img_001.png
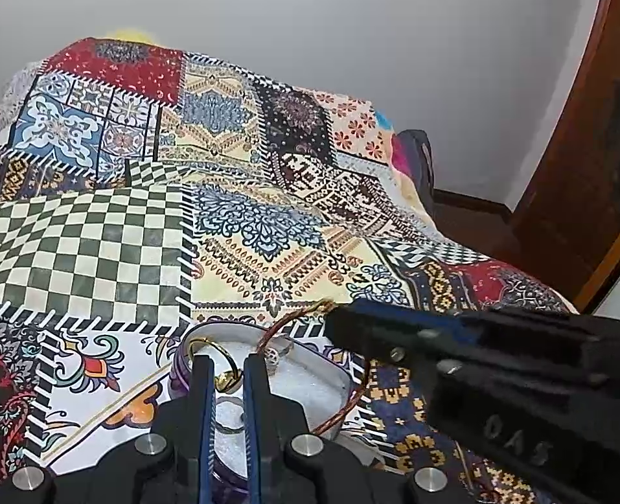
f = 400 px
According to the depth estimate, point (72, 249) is 23.3 cm from the camera.
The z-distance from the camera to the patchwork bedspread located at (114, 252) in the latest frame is 24.9 cm.
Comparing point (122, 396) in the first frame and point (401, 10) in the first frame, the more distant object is point (401, 10) in the first frame.
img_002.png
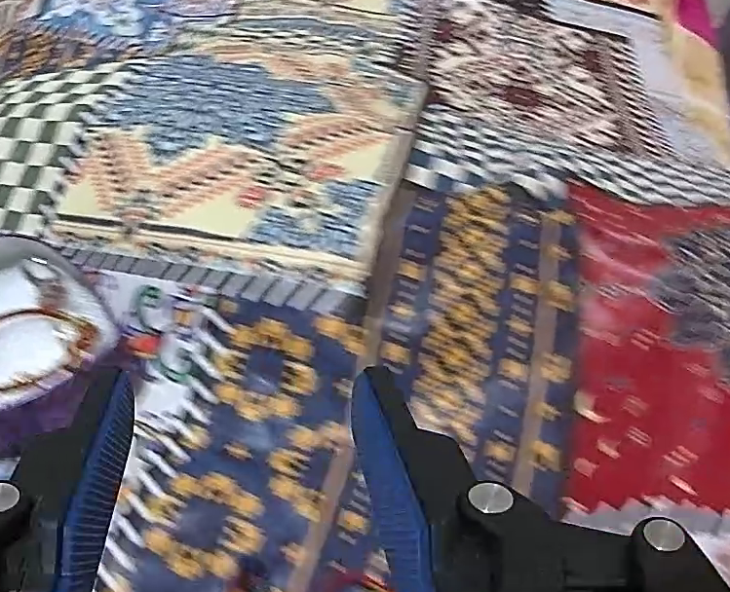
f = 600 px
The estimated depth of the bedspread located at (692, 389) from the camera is 19.8 cm.
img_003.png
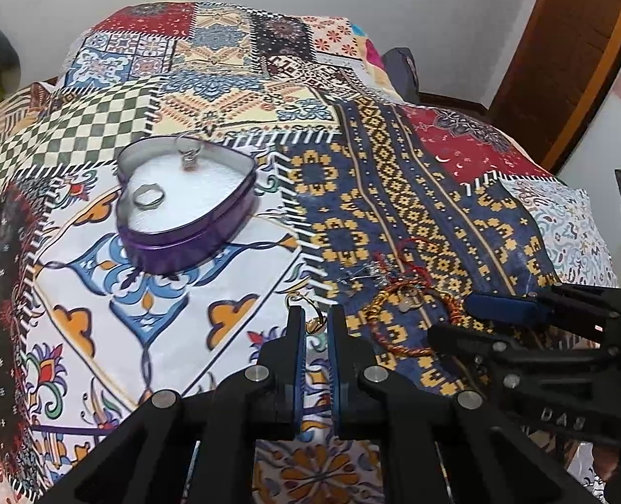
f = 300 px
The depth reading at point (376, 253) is 20.9 cm.
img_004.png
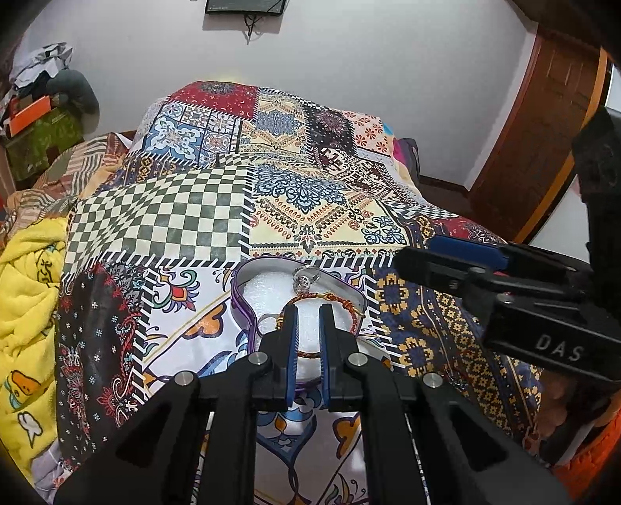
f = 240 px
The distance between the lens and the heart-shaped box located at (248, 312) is 15.0 cm.
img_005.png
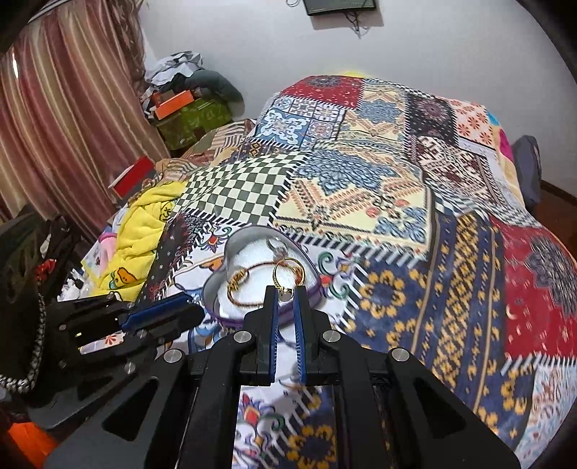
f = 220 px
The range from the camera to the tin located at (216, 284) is 19.1 cm.
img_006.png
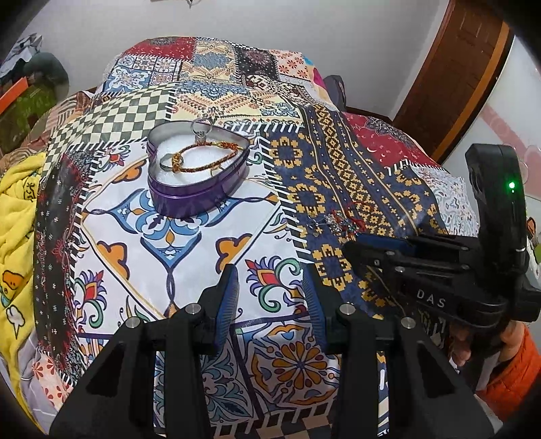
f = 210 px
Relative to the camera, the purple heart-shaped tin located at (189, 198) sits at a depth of 14.5 cm.
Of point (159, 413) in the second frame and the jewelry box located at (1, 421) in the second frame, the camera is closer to the jewelry box located at (1, 421) in the second frame.
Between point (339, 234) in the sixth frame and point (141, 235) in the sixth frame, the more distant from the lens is point (339, 234) in the sixth frame.
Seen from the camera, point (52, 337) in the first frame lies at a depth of 19.8 cm.
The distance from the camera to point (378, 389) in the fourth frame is 6.4 cm.
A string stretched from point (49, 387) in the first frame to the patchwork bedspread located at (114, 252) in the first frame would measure 10.7 cm.
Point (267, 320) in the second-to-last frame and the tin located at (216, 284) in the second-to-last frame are 11.4 cm apart.
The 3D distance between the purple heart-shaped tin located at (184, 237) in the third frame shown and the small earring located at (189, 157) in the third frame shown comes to 7.6 cm.
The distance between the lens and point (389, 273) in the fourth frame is 23.6 cm.
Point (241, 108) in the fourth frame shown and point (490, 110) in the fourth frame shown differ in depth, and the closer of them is point (241, 108) in the fourth frame shown.
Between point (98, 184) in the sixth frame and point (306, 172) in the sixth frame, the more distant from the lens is point (306, 172) in the sixth frame.
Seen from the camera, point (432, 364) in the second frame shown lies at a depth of 24.5 cm.
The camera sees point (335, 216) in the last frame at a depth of 20.1 cm.
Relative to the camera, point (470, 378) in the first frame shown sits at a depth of 9.4 cm.
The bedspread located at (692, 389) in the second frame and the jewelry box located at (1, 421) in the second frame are 26.0 cm apart.
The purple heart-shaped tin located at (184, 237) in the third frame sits 15.4 cm from the camera.
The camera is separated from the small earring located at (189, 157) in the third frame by 19.7 cm.
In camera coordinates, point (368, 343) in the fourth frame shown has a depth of 18.9 cm.
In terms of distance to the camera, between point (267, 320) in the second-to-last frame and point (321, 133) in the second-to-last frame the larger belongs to point (321, 133) in the second-to-last frame.
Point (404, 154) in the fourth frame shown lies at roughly 141.0 cm from the camera.
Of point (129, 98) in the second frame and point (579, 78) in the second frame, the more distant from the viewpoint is point (579, 78) in the second frame.
